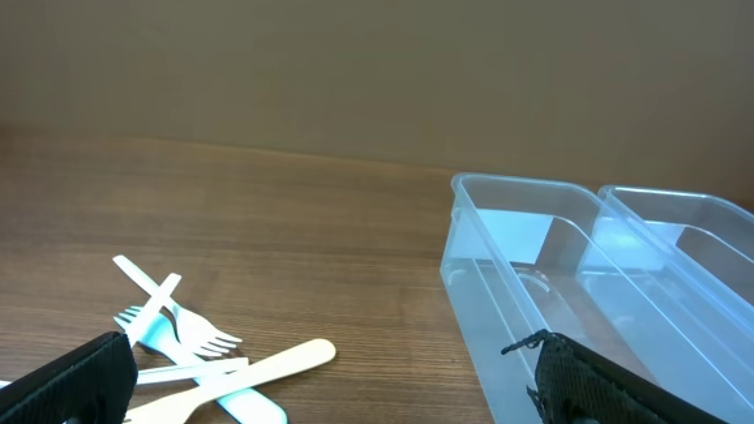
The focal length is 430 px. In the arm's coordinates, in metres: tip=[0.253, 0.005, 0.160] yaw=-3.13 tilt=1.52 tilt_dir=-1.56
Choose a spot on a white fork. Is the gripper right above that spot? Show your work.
White fork: pixel (204, 339)
Going straight down, the gripper lands: below the image
Offset right in the image ~ -0.076 m
Offset up in the image ~ 0.152 m
Image right, in the arm's axes = (cos(yaw), sin(yaw)) = (cos(-3.13), sin(-3.13)) = (-1.000, -0.012)
Image up, in the arm's axes = (-sin(yaw), cos(yaw)) = (0.012, -1.000)
Move = offset right * image right + offset up * image up = -0.076 * (-1.000, -0.012) + 0.152 * (0.012, -1.000) = (0.078, -0.151) m
Goal = tip + move = (0.253, 0.005) + (0.078, -0.151) = (0.331, -0.146) m
Length of the move = sqrt(0.078**2 + (-0.151)**2) = 0.170 m
Lined up (within 0.02 m)? 0.170 >= 0.02, so no
